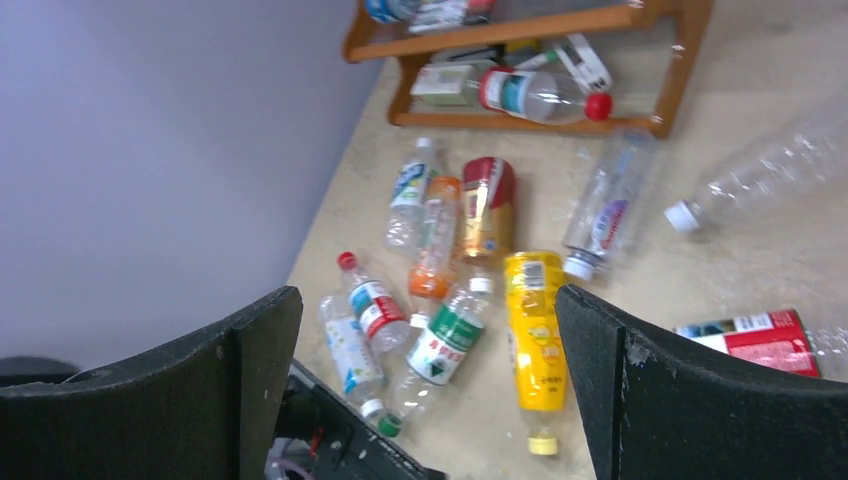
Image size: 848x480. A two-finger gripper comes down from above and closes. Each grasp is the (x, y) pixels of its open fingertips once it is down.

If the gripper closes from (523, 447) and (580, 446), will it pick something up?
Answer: Yes

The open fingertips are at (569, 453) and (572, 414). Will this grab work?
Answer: No

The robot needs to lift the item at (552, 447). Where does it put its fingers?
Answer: [[547, 424], [553, 461]]

